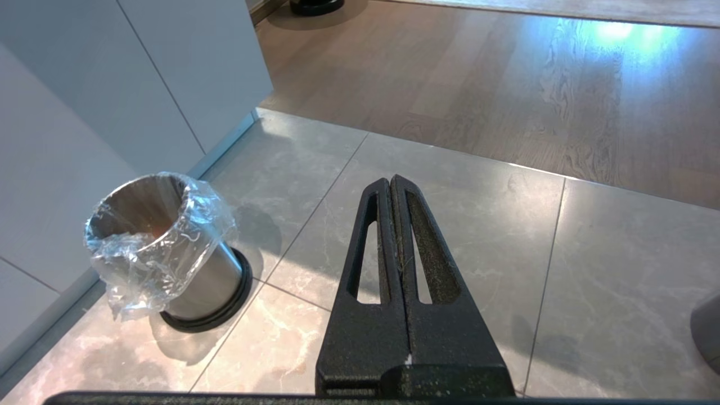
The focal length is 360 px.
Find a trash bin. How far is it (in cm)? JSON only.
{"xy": [171, 269], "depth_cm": 59.8}
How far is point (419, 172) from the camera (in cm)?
97.6
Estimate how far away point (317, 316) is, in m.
0.758
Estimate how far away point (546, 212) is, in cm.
84.8
